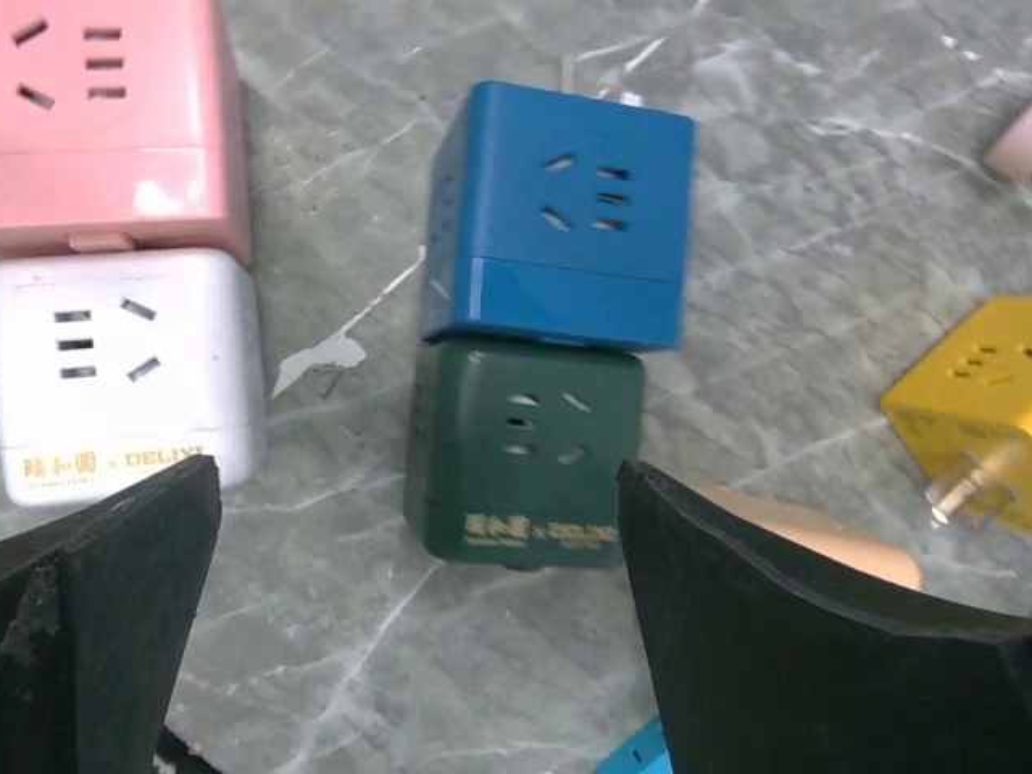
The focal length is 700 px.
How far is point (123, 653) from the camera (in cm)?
10.6
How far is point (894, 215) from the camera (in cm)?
25.2
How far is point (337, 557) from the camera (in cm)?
23.4
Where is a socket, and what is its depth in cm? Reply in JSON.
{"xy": [995, 410], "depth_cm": 21.6}
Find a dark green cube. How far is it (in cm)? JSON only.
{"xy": [526, 410], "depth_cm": 17.7}
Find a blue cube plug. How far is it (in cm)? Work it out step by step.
Location: (563, 168)
Edges: (550, 342), (566, 94)
Span in the image = sqrt((566 - 550)^2 + (342 - 94)^2) = 249 px
True span: about 6.0 cm
Distance from the camera = focal length * true span / span in the image = 700 * 6.0 / 249 = 16.9 cm
